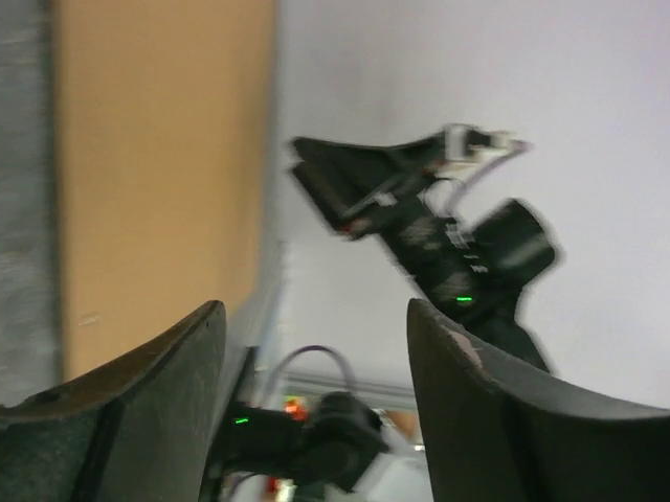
The distance from the camera to the spot at (567, 417) is 5.5 cm.
Relative to the camera, the spot at (641, 238) sits at a depth of 62.2 cm.
The spot at (641, 238) lies at a distance from the spot at (240, 341) of about 54.7 cm.
The camera sees the spot at (240, 341) at a depth of 48.3 cm.
Looking through the camera, the spot at (143, 332) is about 25.0 cm away.
Measured from the camera, the spot at (553, 309) is 69.7 cm away.
The real-world distance between the spot at (143, 332) and the spot at (553, 309) is approximately 62.9 cm.
In camera coordinates, the spot at (285, 68) has a depth of 54.7 cm.
